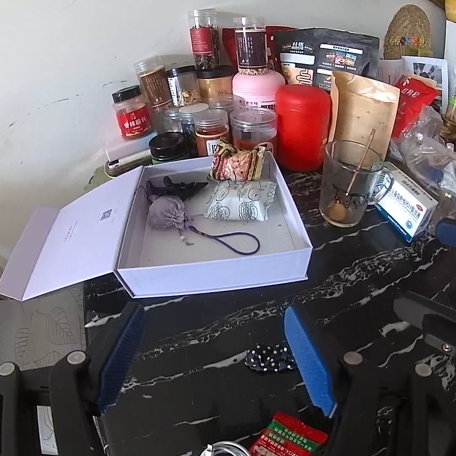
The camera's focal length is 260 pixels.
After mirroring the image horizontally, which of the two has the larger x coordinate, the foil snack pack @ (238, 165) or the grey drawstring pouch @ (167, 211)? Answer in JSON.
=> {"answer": "the grey drawstring pouch"}
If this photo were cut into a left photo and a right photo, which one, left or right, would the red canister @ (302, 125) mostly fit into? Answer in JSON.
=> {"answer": "right"}
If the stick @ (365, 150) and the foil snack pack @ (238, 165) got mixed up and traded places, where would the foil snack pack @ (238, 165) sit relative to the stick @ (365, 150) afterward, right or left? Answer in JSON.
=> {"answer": "right"}
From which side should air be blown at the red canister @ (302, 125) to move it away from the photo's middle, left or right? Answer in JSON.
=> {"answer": "left"}
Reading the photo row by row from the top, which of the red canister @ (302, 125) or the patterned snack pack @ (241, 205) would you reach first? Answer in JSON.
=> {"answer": "the red canister"}
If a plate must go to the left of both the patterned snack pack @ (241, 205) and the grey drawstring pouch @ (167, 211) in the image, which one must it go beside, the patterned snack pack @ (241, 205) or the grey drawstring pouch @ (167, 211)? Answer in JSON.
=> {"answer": "the grey drawstring pouch"}
